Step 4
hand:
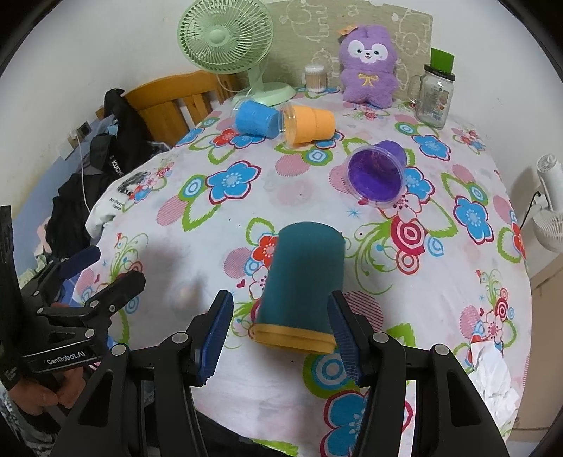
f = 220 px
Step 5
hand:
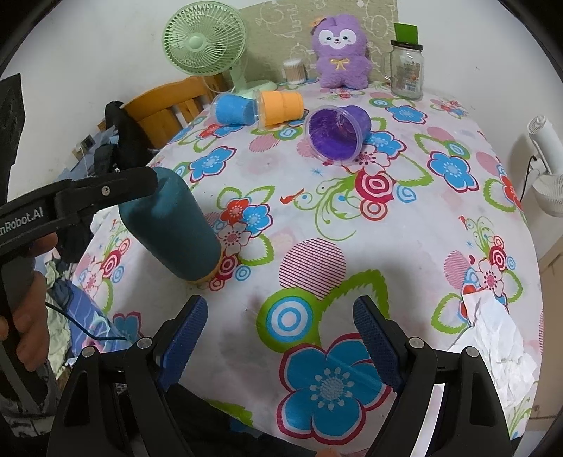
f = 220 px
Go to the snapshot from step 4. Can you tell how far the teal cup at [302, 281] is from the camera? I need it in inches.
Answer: approx. 5.5 inches
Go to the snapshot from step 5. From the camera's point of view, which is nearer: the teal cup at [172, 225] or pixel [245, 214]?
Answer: the teal cup at [172, 225]
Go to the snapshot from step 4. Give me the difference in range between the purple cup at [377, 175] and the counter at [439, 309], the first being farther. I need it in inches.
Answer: approx. 3.9 inches
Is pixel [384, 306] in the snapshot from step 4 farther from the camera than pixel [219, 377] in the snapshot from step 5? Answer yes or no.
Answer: yes
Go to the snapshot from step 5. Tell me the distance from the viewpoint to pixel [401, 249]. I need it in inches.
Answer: approx. 6.9 inches
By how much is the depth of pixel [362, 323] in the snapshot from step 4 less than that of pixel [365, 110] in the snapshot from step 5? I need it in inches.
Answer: 10.1 inches
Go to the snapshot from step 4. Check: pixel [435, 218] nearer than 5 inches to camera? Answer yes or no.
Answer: no
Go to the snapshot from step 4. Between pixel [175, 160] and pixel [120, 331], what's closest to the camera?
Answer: pixel [120, 331]
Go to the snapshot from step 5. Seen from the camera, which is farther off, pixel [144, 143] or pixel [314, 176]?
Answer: pixel [144, 143]
